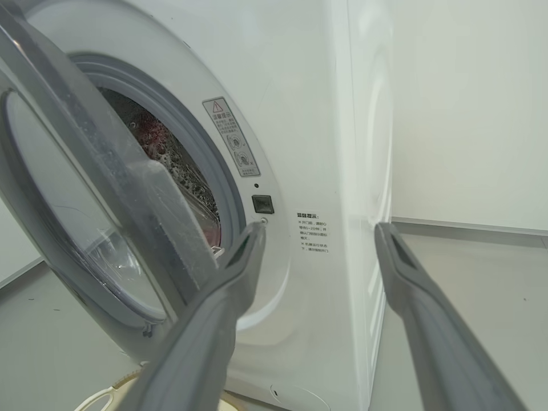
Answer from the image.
Give a pixel on the washing machine, and its distance along the optical axis in cm.
Answer: (343, 115), 21.4 cm
